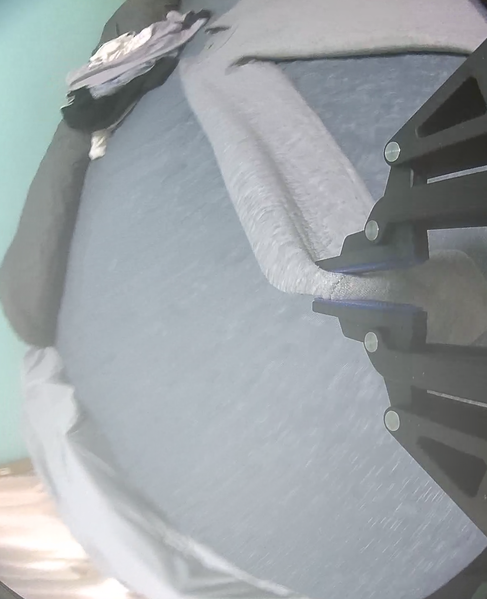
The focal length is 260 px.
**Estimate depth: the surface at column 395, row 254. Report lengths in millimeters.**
74 mm

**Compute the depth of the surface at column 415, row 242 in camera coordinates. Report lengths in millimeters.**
67 mm

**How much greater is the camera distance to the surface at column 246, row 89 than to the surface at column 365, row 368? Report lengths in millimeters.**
63 mm

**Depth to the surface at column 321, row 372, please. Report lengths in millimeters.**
198 mm

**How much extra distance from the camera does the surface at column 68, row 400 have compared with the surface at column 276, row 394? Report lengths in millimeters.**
331 mm

